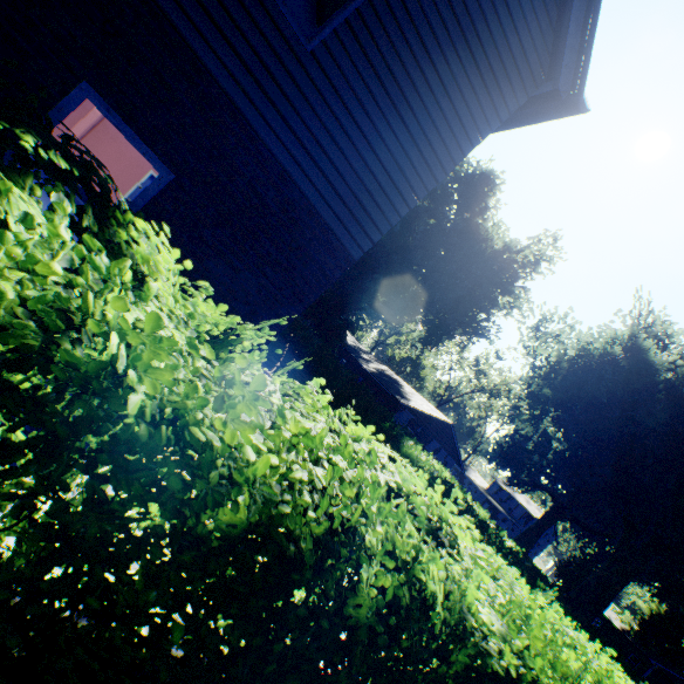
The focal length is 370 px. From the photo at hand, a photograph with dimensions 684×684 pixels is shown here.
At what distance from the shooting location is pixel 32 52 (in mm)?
3196

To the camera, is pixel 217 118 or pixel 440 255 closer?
pixel 217 118

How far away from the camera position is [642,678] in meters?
29.6

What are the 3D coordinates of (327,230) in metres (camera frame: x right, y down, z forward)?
(-0.19, -1.39, 4.65)

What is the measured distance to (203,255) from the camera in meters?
4.24

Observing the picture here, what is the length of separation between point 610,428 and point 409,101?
25.5m

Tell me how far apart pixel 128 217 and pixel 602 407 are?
93.8 feet

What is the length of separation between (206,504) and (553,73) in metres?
6.31

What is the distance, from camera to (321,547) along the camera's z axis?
186 cm

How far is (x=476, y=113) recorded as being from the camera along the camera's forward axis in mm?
4829

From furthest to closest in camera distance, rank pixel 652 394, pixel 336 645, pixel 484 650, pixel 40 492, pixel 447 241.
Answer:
pixel 447 241, pixel 652 394, pixel 484 650, pixel 336 645, pixel 40 492

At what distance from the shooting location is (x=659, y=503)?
2319 cm

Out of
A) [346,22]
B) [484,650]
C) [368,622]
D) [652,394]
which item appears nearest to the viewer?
[368,622]

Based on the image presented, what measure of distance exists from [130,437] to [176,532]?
2.39ft

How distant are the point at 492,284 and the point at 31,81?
3468 centimetres

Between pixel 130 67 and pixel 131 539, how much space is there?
160 inches

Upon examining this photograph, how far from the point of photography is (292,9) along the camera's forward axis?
39.3 feet

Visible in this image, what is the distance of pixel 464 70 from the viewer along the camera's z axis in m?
4.60

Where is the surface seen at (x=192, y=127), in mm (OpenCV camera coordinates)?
(-1531, -2197, 3794)

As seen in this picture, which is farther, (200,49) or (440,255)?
(440,255)

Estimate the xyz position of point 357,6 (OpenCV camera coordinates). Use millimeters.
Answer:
(163, -3542, 3952)

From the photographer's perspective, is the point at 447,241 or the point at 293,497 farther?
the point at 447,241

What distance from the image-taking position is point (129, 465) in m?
1.14
